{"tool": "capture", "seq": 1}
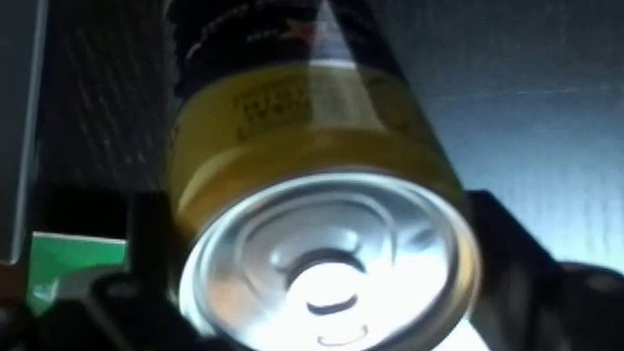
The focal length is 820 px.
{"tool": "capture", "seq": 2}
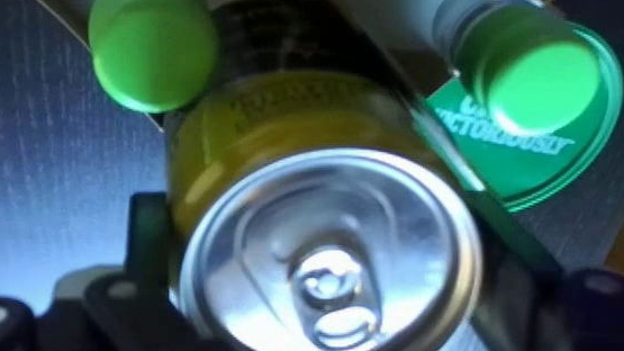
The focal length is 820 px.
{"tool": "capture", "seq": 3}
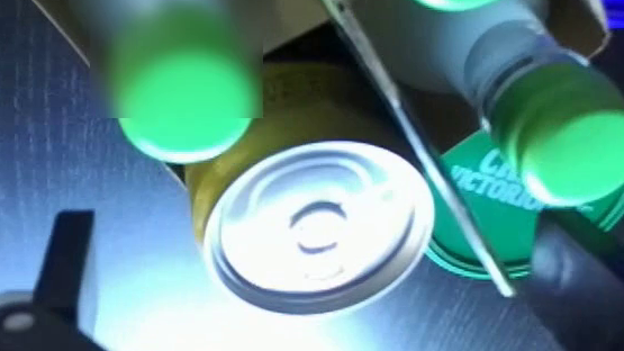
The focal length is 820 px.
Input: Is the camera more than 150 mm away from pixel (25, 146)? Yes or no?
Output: yes
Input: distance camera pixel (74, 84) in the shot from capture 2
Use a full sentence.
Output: From the lens, pixel (74, 84) in the shot from capture 2 is about 339 mm away.
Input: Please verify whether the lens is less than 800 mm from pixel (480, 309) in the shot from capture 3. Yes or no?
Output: yes
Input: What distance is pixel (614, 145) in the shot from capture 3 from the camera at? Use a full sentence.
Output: Along the camera's viewing axis, pixel (614, 145) in the shot from capture 3 is 175 mm out.
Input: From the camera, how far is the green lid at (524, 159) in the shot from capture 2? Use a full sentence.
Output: The green lid at (524, 159) in the shot from capture 2 has a depth from the camera of 346 mm.
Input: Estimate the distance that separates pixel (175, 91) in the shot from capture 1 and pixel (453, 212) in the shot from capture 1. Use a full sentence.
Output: Pixel (175, 91) in the shot from capture 1 and pixel (453, 212) in the shot from capture 1 are 69 mm apart.
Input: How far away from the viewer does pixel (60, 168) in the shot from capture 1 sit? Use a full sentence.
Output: Pixel (60, 168) in the shot from capture 1 lies at roughly 299 mm from the camera.
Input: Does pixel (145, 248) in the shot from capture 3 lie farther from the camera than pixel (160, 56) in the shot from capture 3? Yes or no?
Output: yes
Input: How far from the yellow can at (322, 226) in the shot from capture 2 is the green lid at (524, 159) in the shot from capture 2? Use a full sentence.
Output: The distance from the green lid at (524, 159) in the shot from capture 2 to the yellow can at (322, 226) in the shot from capture 2 is 212 mm.
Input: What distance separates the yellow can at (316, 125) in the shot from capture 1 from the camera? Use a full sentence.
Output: In camera coordinates, the yellow can at (316, 125) in the shot from capture 1 has a depth of 150 mm.
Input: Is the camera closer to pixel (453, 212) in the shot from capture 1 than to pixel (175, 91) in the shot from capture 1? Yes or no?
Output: yes
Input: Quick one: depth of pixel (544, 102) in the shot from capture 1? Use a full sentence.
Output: From the lens, pixel (544, 102) in the shot from capture 1 is about 318 mm away.
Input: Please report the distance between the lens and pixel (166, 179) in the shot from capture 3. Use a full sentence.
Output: In camera coordinates, pixel (166, 179) in the shot from capture 3 has a depth of 356 mm.
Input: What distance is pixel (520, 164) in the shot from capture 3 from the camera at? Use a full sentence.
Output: Pixel (520, 164) in the shot from capture 3 is at a depth of 179 mm.
